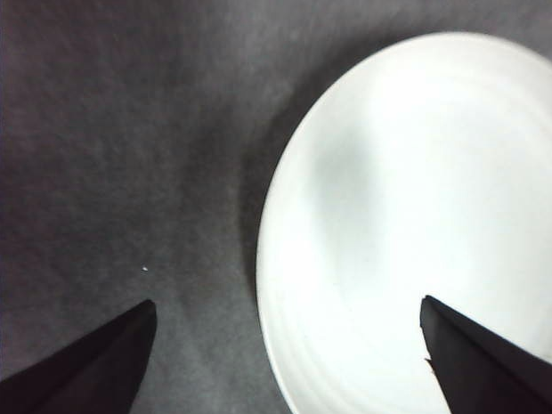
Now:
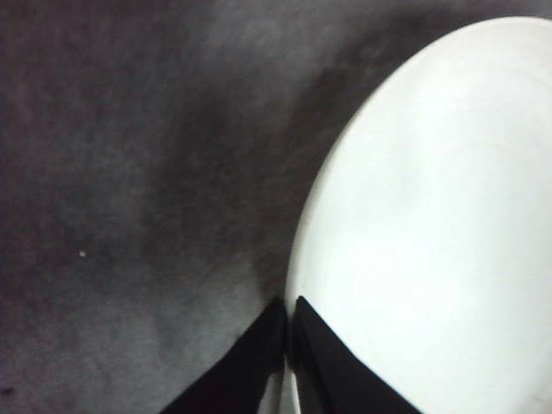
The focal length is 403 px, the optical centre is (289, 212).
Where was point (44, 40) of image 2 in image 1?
[113, 104]
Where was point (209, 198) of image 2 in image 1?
[242, 219]
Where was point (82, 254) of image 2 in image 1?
[144, 268]
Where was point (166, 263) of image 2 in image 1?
[210, 275]
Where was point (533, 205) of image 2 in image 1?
[528, 212]
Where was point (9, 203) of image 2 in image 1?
[89, 230]
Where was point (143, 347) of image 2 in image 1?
[194, 346]
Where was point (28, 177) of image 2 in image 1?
[103, 209]
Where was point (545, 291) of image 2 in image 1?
[549, 291]
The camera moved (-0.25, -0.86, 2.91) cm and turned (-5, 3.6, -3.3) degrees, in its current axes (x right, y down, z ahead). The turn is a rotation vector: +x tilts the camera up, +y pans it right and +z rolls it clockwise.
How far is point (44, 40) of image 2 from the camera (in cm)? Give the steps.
Same point in image 1: (113, 104)
Lens distortion: small
Corrected for the turn = (113, 104) rotated by (5, -3.6, 3.3) degrees = (84, 50)
Disparity in x = 84 − 44 = 40 px
Pixels from centre = 84 − 289 = -205 px
Depth = (focal length × move right − pixels from centre × move ahead) ÷ disparity = (403 × (-0.25) − (-205) × 2.91) ÷ 40 = (-100.75 − (-596.55)) ÷ 40 = 495.8 ÷ 40 = 12.4 cm
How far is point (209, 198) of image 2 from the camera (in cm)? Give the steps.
Same point in image 1: (242, 219)
Lens distortion: small
Corrected for the turn = (242, 219) rotated by (5, -3.6, 3.3) degrees = (217, 180)
Disparity in y = 180 − 198 = -18 px
Pixels from centre = 180 − 212 = -32 px
Depth = (focal length × move down − pixels from centre × move ahead) ÷ disparity = (403 × (-0.86) − (-32) × 2.91) ÷ (-18) = (-346.58 − (-93.12)) ÷ (-18) = -253.46 ÷ (-18) = 14.1 cm
